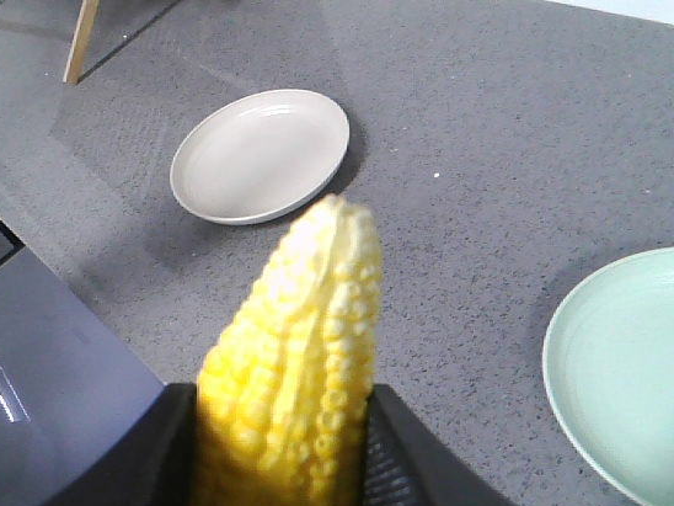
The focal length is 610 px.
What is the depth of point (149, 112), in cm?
78.4
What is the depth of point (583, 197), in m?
0.516
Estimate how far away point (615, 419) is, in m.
0.394
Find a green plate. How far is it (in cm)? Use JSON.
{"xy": [609, 337], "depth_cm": 43.0}
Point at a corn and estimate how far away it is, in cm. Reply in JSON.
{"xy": [287, 374], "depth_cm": 10.3}
